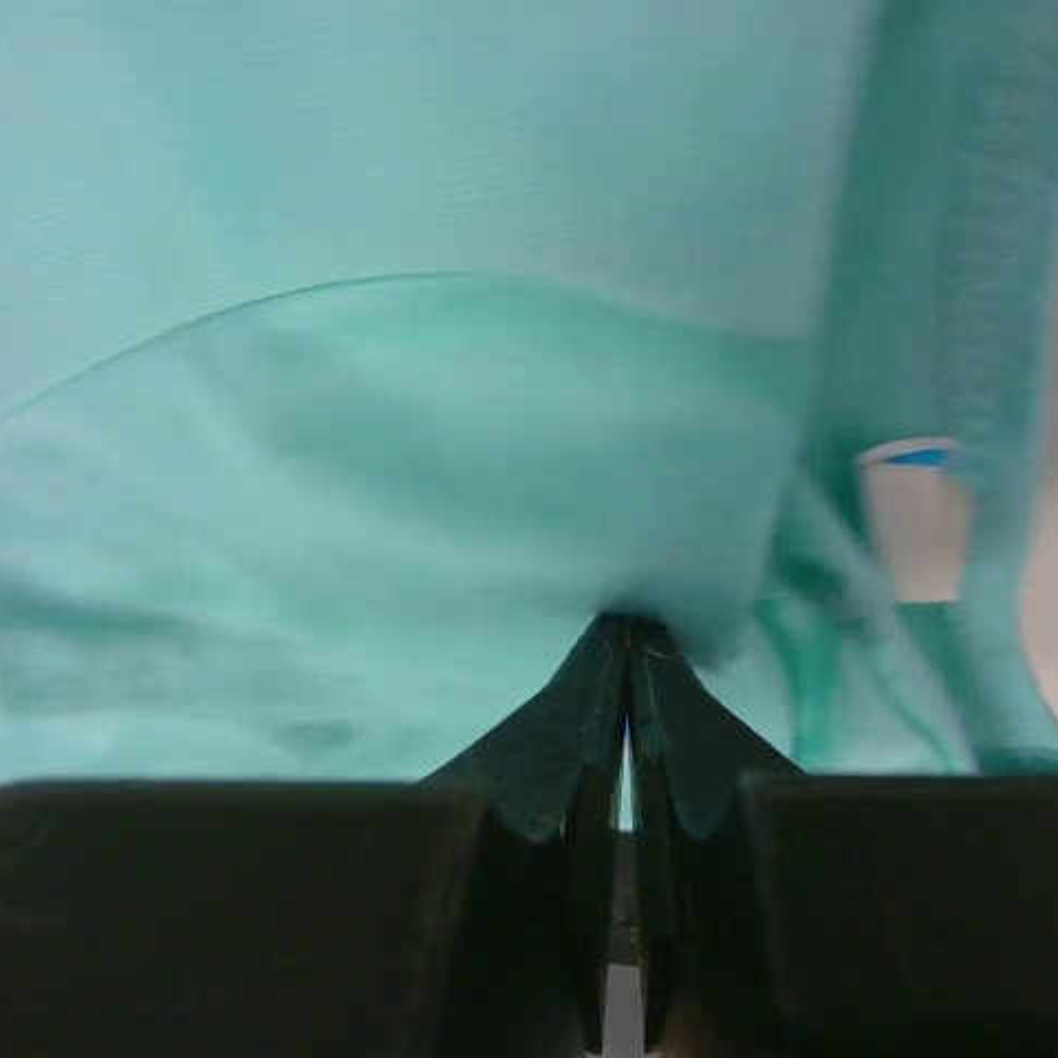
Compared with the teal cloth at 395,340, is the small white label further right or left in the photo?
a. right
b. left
a.

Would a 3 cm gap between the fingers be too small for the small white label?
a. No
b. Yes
a.

